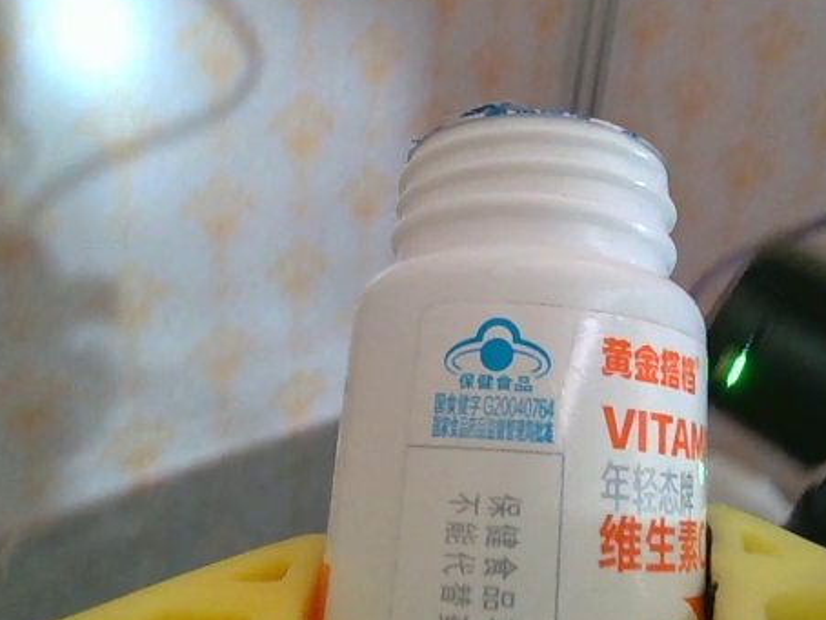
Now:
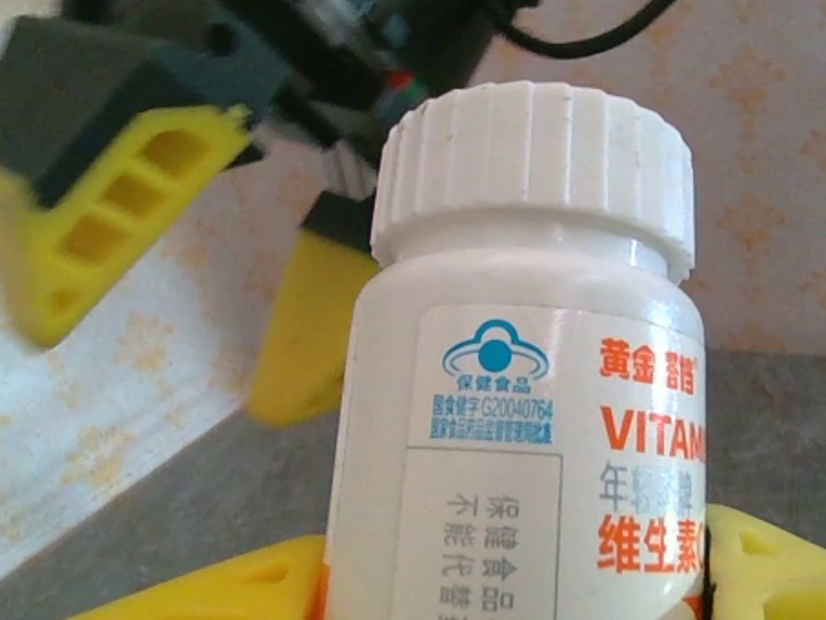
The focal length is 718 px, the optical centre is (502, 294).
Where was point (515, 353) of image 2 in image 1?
moved
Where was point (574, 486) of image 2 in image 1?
moved
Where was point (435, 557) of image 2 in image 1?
moved
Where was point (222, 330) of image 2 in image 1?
hidden
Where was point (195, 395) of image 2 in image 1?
hidden
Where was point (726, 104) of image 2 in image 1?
out of view
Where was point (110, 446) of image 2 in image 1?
[307, 389]
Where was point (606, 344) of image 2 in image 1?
moved
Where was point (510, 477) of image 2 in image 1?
moved
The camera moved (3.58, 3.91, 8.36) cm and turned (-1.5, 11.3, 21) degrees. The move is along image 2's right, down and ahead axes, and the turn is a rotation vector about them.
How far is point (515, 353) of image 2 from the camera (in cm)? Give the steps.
Same point in image 1: it moved, so can't triangulate
Estimated depth ≈ 6.7 cm
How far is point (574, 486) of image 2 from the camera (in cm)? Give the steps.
Same point in image 1: it moved, so can't triangulate
Estimated depth ≈ 6.4 cm
